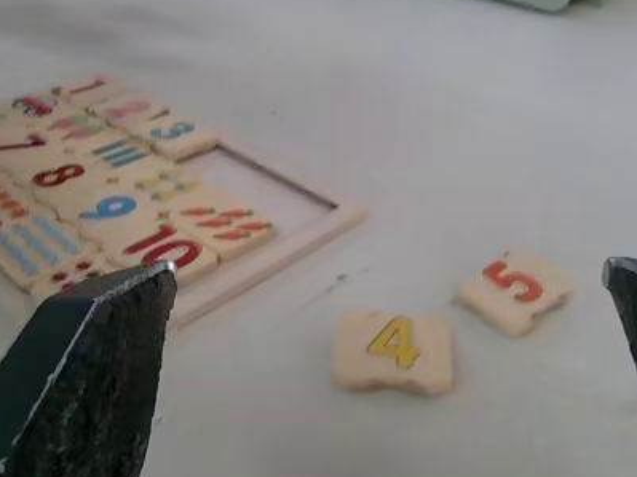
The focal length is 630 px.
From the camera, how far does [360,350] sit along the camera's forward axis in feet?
0.619

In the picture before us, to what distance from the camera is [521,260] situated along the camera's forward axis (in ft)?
0.741

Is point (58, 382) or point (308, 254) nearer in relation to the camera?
point (58, 382)

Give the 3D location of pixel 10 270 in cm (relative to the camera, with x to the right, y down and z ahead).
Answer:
(-10.4, 1.1, 21.1)

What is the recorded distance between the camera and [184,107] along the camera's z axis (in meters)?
0.330

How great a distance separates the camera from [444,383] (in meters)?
0.178

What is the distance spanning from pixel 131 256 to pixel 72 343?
15.6 centimetres

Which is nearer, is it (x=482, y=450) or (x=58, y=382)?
(x=58, y=382)

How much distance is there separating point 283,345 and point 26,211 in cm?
11.9

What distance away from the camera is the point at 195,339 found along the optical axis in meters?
0.193

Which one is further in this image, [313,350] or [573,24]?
[573,24]

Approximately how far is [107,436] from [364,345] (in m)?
0.122

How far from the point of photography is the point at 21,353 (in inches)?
2.64

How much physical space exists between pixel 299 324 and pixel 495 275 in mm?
72

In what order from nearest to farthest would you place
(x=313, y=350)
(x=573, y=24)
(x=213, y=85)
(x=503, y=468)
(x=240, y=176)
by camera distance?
1. (x=503, y=468)
2. (x=313, y=350)
3. (x=240, y=176)
4. (x=213, y=85)
5. (x=573, y=24)

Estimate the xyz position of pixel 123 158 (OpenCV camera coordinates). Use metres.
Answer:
(-0.085, -0.035, 0.275)

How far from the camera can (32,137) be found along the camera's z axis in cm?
28.9

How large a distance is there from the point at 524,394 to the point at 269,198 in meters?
0.128

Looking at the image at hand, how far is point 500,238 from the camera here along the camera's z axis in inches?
9.57

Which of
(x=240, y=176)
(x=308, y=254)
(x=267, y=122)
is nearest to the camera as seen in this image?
(x=308, y=254)

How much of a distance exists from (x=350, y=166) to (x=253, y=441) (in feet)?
0.496

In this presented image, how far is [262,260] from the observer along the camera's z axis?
0.224m

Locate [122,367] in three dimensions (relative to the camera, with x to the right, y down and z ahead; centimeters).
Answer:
(-2.5, 1.7, 8.1)
